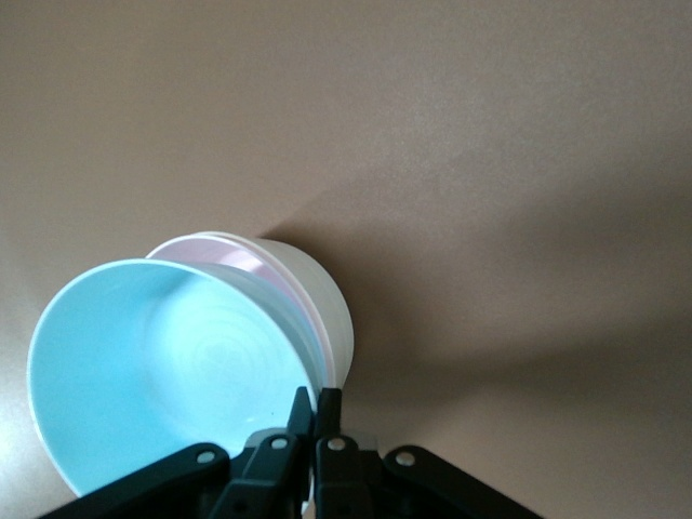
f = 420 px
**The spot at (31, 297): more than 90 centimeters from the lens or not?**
No

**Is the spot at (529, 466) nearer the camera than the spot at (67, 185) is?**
Yes

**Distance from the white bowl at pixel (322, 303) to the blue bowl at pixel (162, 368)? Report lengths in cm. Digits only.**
8.5

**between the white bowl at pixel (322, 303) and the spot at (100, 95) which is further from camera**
spot at (100, 95)

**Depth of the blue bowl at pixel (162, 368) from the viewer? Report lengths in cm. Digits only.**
20.2

